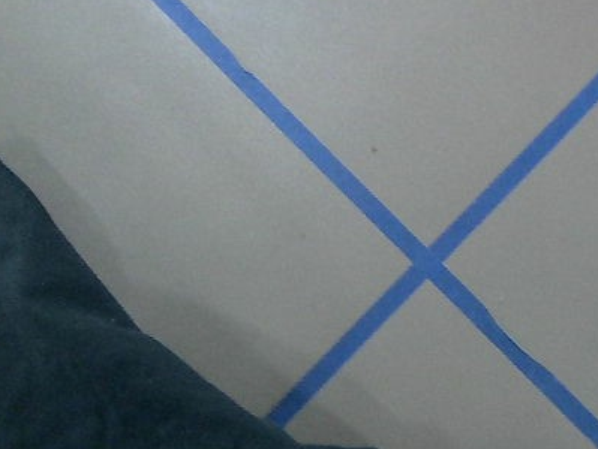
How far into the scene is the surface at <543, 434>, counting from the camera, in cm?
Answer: 32.2 cm.
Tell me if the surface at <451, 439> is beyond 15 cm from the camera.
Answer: Yes.
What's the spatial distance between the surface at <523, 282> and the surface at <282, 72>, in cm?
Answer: 15.8 cm.
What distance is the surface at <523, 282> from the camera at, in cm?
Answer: 32.7 cm.
